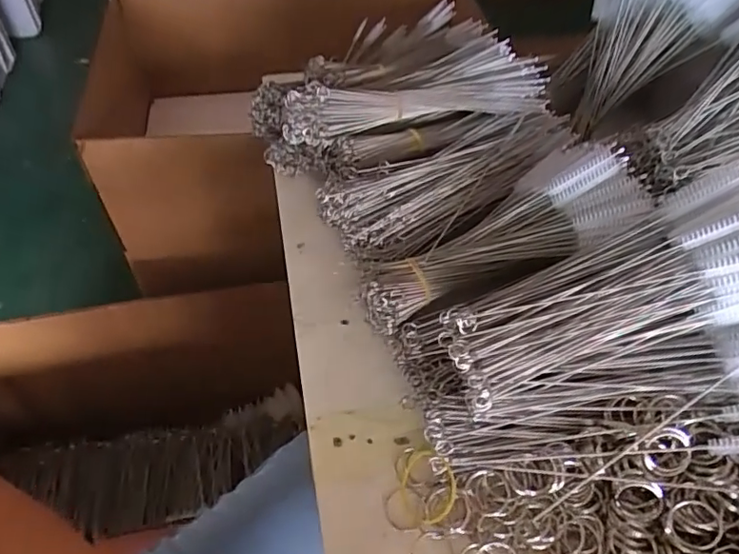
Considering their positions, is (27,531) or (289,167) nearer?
(27,531)

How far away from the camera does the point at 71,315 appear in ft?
2.389

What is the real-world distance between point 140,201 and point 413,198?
18.64 inches

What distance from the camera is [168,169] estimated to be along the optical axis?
2.313 ft

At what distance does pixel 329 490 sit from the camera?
0.334 meters

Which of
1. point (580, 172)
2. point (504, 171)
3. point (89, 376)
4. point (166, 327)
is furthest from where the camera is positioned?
point (89, 376)

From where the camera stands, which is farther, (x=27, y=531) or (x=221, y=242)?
(x=221, y=242)

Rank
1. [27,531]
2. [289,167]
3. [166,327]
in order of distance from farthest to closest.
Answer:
1. [166,327]
2. [289,167]
3. [27,531]

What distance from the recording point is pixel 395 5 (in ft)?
3.120

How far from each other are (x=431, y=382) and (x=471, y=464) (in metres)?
0.060

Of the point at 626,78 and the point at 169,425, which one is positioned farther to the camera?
the point at 169,425

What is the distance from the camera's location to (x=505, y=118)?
477 millimetres

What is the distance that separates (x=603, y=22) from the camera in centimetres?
51.7

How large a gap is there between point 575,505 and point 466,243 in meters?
0.180

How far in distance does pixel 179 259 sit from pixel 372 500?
616mm

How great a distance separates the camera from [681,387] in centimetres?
32.1

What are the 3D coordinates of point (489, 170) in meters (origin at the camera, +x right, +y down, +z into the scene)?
(0.098, -0.086, 0.448)

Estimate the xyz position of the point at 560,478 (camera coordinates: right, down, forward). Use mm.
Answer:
(109, 114, 314)

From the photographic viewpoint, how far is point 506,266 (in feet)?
1.264

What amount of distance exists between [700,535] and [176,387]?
80.3cm

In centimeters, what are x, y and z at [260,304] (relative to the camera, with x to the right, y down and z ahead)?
(-15.0, 3.7, 75.8)

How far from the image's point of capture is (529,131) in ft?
1.547

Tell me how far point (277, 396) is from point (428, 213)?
62.8 cm
